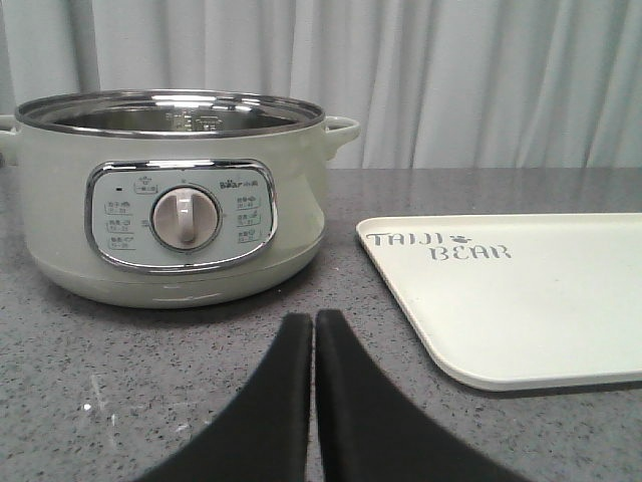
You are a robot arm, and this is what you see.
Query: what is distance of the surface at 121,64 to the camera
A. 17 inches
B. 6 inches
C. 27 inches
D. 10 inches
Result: C
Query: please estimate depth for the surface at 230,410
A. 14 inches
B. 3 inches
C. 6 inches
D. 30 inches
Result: B
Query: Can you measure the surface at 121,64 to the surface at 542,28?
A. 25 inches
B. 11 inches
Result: A
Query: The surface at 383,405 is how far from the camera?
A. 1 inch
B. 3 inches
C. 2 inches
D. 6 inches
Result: B
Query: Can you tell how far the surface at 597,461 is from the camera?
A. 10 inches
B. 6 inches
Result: A
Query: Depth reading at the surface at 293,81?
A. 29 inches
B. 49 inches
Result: A
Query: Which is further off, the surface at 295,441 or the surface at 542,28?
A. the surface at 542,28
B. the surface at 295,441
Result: A
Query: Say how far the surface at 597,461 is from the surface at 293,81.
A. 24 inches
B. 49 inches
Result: A
